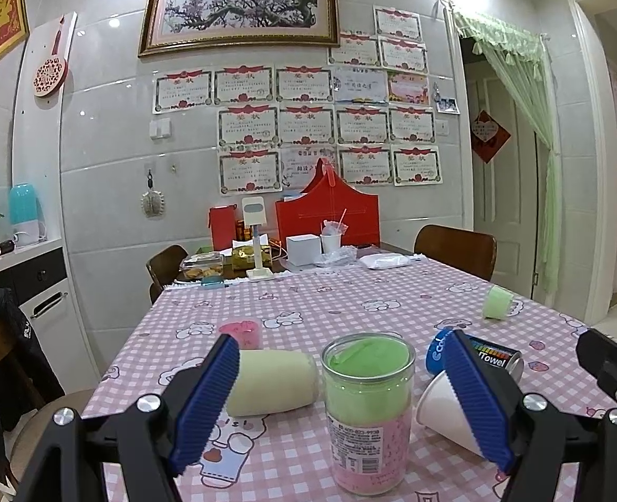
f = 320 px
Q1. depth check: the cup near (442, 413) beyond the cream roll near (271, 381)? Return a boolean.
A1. false

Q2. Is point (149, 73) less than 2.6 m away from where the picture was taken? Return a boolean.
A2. true

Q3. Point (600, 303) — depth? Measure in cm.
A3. about 160.8 cm

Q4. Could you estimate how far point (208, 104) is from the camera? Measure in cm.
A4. about 130.9 cm

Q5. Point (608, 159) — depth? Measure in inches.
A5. about 54.6 in

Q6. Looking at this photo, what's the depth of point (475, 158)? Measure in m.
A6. about 2.297 m

